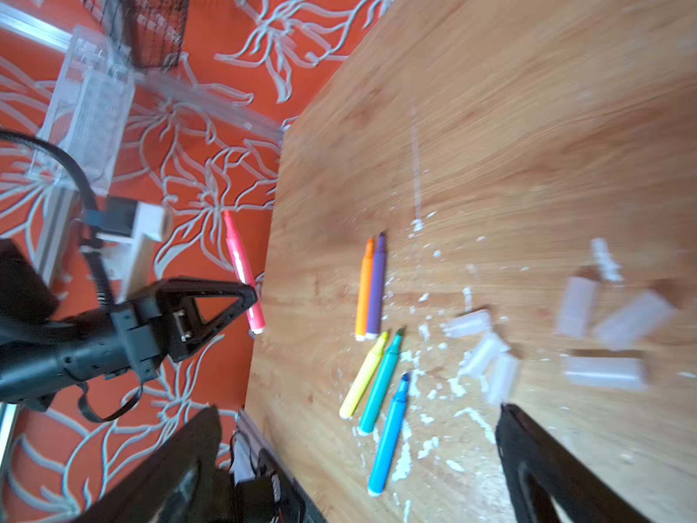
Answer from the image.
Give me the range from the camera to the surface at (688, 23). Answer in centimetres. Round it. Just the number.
16
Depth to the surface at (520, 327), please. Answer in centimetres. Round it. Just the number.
22
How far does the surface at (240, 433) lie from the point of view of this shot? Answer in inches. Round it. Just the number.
28
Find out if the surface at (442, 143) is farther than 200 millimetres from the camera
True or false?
True.
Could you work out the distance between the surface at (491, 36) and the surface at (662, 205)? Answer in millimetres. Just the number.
223
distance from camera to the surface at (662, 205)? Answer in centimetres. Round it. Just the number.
16
